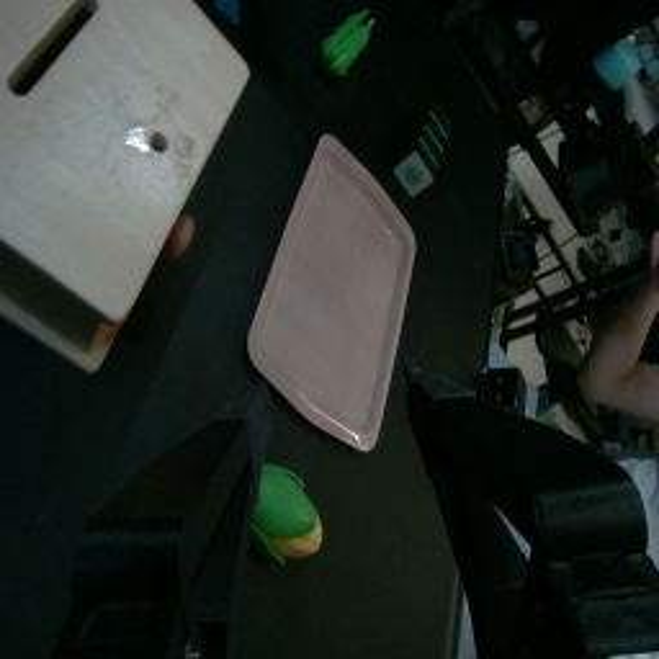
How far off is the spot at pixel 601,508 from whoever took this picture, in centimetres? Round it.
It's about 7 centimetres away.
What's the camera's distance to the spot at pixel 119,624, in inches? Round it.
It's roughly 3 inches from the lens.
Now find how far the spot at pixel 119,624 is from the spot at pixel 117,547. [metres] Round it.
My estimate is 0.01 metres.
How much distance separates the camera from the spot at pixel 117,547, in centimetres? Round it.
7 centimetres.
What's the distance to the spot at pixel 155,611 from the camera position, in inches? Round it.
3 inches from the camera.
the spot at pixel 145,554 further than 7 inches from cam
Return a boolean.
False
